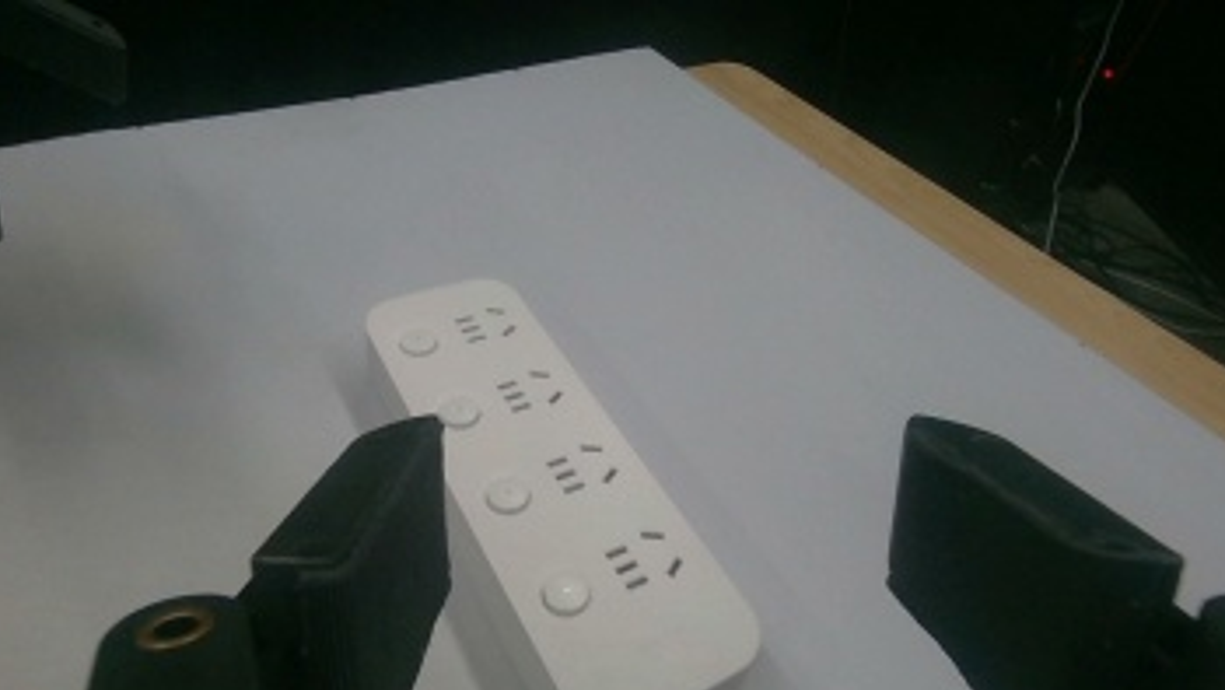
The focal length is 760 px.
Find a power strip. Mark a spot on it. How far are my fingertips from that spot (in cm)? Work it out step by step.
Where the fingertips would meet: at (647, 464), depth: about 11.2 cm
Power strip: at (617, 607), depth: about 23.5 cm
Forward = object depth - fingertip depth = 23.5 - 11.2 = 12.3 cm
Right of the fingertips: about 0.1 cm
Down from the fingertips: about 5.2 cm
Straight-line distance = sqrt(forward^2 + right^2 + down^2) = sqrt(12.3^2 + 0.1^2 + 5.2^2) = 13.4 cm
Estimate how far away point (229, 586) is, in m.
0.261
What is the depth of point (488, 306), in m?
0.327
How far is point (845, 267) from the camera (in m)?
0.429
